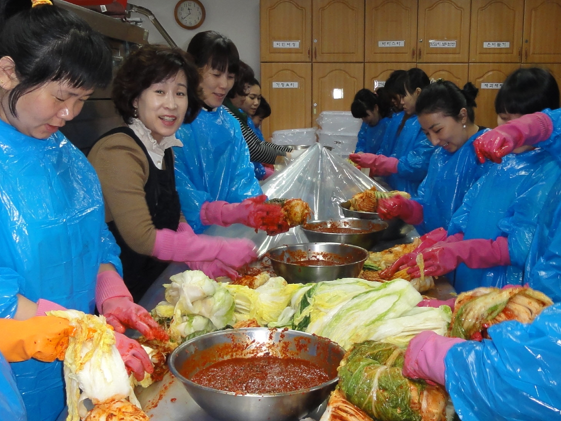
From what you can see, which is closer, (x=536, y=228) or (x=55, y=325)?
(x=55, y=325)

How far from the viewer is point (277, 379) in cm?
147

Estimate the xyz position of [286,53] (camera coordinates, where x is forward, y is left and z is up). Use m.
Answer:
(8.86, -0.10, 2.33)

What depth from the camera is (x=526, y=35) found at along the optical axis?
8.60m

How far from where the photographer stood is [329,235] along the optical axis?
9.13 ft

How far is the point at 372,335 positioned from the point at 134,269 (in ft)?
4.98

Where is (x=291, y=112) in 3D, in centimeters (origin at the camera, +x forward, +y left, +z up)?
(904, -17, 148)

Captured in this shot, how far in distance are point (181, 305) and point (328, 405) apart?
0.78 meters

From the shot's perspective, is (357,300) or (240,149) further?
(240,149)

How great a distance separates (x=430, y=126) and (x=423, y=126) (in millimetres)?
55

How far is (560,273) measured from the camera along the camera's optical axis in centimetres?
176

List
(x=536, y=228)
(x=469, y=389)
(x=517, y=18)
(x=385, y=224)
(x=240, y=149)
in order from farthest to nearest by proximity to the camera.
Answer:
(x=517, y=18) > (x=240, y=149) > (x=385, y=224) > (x=536, y=228) > (x=469, y=389)

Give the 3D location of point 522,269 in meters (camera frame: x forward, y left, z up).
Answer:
(2.45, -1.02, -0.25)

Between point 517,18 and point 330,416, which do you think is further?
point 517,18

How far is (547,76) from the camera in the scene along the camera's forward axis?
3023mm

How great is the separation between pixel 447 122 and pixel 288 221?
3.91 ft

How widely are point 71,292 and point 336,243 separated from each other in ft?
3.90

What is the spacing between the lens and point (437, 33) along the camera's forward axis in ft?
28.4

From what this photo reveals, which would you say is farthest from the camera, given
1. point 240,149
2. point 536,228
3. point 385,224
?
point 240,149

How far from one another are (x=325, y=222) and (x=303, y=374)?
5.53ft

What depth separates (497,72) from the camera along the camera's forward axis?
8710mm

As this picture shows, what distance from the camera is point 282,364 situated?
1550mm

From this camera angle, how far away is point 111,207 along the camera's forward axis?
8.30ft
